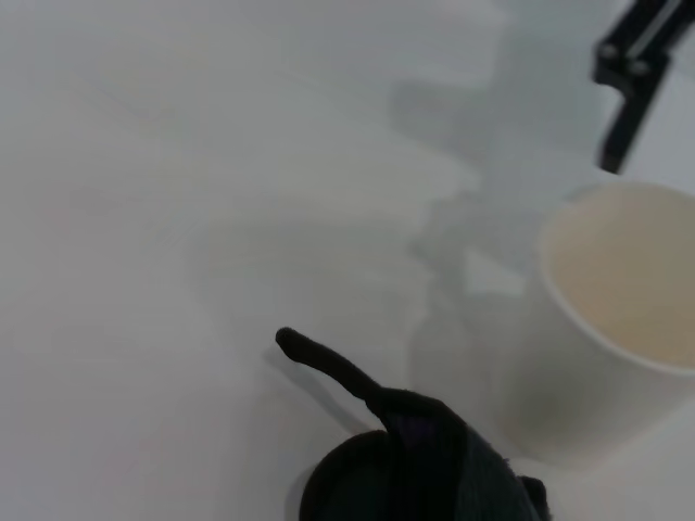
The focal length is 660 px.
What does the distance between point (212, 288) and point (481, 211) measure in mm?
129

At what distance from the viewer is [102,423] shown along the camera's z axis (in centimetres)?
22.0

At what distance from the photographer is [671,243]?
207 millimetres

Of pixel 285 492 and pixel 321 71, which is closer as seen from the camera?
pixel 285 492

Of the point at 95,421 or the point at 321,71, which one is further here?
the point at 321,71

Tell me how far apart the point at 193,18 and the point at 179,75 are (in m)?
0.054

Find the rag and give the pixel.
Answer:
(424, 472)

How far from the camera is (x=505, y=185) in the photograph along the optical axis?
0.321m

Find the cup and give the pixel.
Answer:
(619,315)

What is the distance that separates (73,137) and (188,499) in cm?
18.0

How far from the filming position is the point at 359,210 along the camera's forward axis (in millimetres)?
298

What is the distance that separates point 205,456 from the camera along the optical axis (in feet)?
0.713

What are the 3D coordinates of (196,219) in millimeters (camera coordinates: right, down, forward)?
(-61, -19, 282)

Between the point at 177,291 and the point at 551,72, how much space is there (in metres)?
0.258

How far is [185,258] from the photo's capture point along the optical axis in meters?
0.268

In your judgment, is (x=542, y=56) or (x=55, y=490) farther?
(x=542, y=56)

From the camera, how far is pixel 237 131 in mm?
322

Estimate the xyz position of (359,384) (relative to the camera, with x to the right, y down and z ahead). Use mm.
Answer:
(7, 44, 237)

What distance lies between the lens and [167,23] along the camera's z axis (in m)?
0.373
